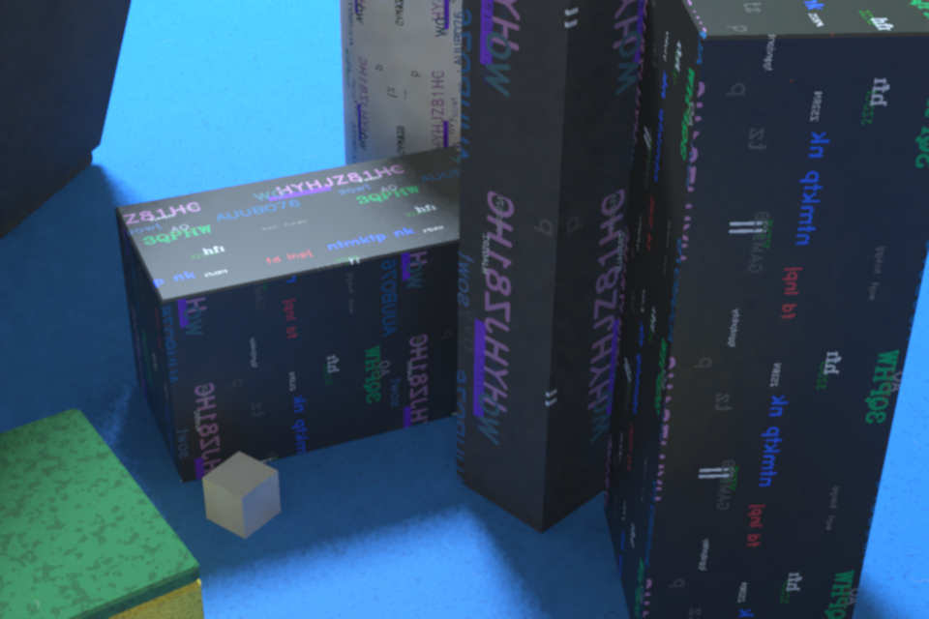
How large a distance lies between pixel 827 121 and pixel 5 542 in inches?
10.37

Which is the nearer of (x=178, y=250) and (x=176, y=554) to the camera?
(x=176, y=554)

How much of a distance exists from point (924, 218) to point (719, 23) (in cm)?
7.4

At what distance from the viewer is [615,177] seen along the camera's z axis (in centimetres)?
44.4

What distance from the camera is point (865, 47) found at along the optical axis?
0.346 m

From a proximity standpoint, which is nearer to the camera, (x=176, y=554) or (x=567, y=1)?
(x=567, y=1)

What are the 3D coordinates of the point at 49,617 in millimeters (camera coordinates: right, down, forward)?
(-115, 86, 416)

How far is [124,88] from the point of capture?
791 millimetres

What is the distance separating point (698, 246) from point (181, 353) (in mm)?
192

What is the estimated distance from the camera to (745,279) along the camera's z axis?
0.378 metres

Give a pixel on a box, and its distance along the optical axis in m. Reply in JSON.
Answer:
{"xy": [296, 309], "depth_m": 0.498}

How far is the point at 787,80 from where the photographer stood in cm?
34.9

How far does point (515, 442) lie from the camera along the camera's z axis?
486 millimetres

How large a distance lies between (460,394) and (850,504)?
5.37 inches

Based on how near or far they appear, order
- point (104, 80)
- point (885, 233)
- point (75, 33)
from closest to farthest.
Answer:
point (885, 233), point (75, 33), point (104, 80)

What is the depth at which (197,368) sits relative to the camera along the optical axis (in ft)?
1.620

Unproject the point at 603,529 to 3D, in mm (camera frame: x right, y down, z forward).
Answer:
(46, 73, 499)

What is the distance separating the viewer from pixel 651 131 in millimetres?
405
